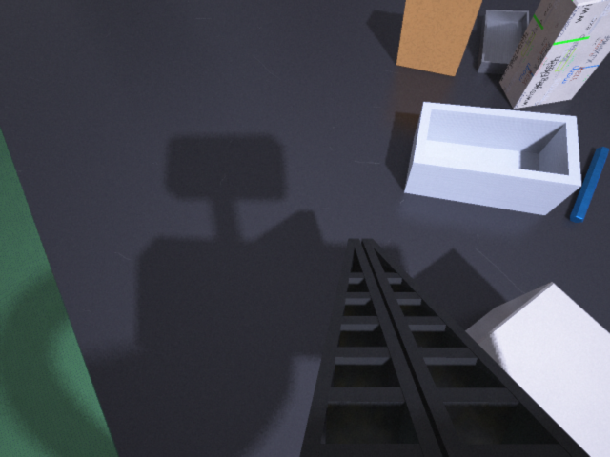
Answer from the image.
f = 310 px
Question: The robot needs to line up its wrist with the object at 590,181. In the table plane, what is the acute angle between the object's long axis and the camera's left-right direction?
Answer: Roughly 57°.

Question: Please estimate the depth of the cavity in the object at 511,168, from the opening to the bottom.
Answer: Roughly 3 centimetres.

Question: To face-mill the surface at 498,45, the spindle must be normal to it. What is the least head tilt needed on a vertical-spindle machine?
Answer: Roughly 0°.

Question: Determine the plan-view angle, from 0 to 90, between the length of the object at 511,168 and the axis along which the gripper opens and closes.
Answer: Roughly 16°.

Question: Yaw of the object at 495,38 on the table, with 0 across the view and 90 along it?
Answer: Roughly 74°.

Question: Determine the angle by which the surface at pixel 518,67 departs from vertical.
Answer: Roughly 0°.

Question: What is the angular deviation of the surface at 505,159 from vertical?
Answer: Roughly 90°.

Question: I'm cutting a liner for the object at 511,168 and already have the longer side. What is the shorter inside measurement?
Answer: Roughly 4 centimetres.

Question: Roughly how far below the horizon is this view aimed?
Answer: Roughly 64°.

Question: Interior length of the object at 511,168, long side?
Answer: Roughly 8 centimetres.

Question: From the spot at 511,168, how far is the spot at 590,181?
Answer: Roughly 7 centimetres.

